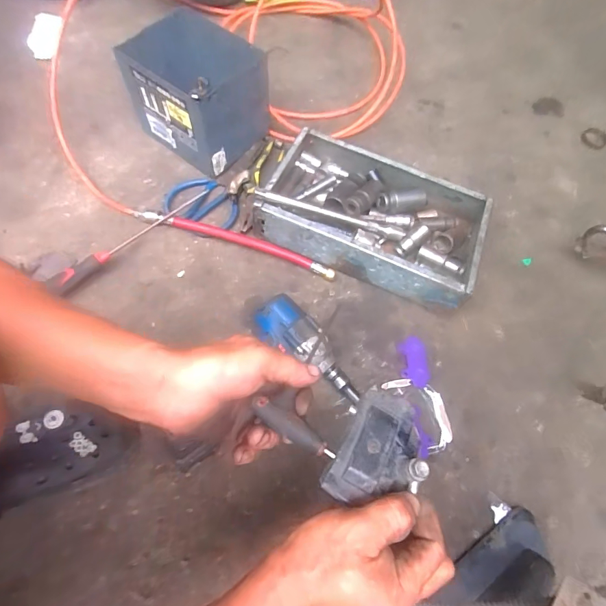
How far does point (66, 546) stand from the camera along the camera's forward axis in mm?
459

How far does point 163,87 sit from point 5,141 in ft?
1.112

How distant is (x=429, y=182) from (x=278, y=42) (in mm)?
470

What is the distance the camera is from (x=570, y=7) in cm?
99.7

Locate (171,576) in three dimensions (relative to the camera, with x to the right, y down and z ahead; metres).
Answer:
(-0.149, 0.309, 0.456)

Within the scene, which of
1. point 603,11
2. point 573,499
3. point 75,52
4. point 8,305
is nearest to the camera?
point 8,305

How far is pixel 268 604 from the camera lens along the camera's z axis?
254mm

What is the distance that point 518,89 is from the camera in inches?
34.31

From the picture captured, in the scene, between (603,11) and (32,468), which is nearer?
(32,468)

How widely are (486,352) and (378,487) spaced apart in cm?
38.7

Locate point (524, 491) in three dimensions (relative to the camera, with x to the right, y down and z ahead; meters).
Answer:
(0.294, 0.250, 0.526)

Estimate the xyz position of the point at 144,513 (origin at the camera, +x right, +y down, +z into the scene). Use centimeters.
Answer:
(-18.8, 25.1, 48.2)

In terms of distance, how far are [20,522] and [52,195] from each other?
483 millimetres

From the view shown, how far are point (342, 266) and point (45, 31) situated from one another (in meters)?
0.773

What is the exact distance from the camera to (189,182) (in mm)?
677

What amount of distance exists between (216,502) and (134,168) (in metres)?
0.550

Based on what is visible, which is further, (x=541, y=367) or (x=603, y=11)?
(x=603, y=11)

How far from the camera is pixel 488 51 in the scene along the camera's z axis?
88.8 cm

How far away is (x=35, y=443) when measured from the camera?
44.2 centimetres

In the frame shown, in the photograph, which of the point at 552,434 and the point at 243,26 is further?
the point at 243,26

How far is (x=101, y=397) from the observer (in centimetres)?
28.1

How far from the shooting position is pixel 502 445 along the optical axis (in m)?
0.551

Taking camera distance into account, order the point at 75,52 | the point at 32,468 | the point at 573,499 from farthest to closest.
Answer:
the point at 75,52, the point at 573,499, the point at 32,468
